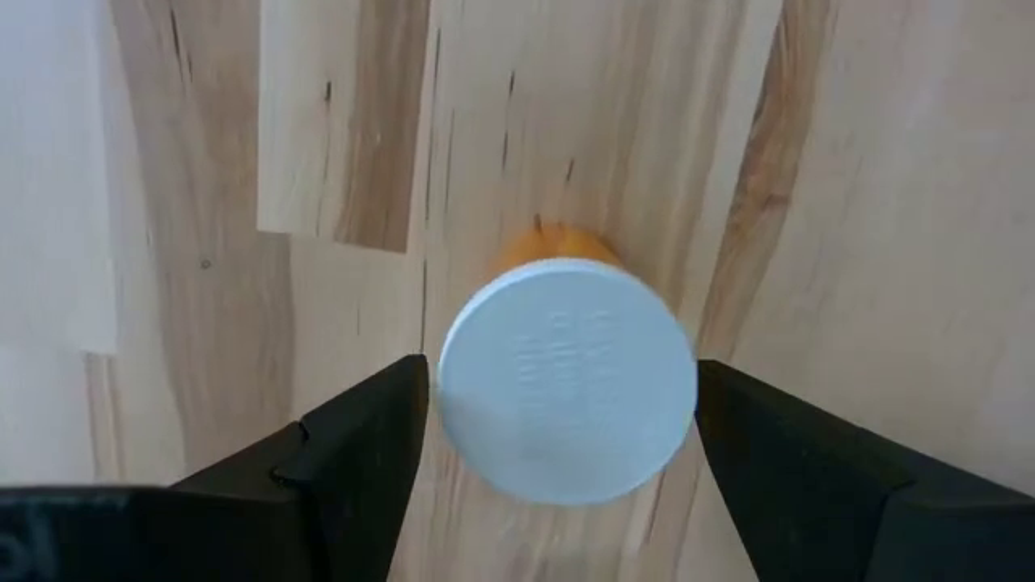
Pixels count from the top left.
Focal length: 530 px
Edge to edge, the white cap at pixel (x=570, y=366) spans 4.5 centimetres.
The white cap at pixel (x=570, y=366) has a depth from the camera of 9.1 centimetres.
